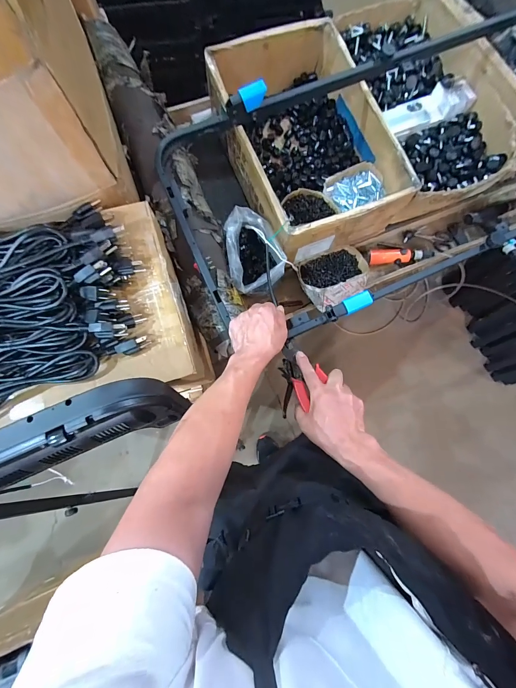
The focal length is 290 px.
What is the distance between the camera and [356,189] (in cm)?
78.3

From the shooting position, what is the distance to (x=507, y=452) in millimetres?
1637

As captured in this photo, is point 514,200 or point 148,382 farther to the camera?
point 514,200

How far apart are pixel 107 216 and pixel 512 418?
1.921 meters

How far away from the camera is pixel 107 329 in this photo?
1.483ft

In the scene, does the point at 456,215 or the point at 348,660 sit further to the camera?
the point at 456,215

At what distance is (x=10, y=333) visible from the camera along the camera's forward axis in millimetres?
462

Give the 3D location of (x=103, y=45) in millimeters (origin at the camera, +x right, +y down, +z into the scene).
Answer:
(-356, -685, 678)

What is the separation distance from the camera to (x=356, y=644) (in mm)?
237

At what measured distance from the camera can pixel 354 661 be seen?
0.736 feet

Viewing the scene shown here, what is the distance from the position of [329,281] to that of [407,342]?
3.252 feet

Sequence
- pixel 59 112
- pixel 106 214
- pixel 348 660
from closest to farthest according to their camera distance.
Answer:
pixel 348 660 < pixel 59 112 < pixel 106 214

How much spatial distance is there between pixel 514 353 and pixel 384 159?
1182 mm

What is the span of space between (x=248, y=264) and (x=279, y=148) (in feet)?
1.310

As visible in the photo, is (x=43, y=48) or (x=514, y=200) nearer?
(x=43, y=48)

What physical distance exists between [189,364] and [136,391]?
9.7 cm

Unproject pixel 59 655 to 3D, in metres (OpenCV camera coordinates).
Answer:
(-0.127, 0.198, 0.188)

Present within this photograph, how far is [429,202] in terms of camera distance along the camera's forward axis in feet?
2.437

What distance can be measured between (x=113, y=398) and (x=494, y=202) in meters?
1.192

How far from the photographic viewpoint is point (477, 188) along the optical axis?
75.4 centimetres

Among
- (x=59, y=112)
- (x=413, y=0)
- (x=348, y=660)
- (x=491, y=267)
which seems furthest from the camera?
(x=491, y=267)

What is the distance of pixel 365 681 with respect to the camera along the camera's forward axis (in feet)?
0.696

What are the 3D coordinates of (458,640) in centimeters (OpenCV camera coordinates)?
(15.6, 23.0, 23.0)
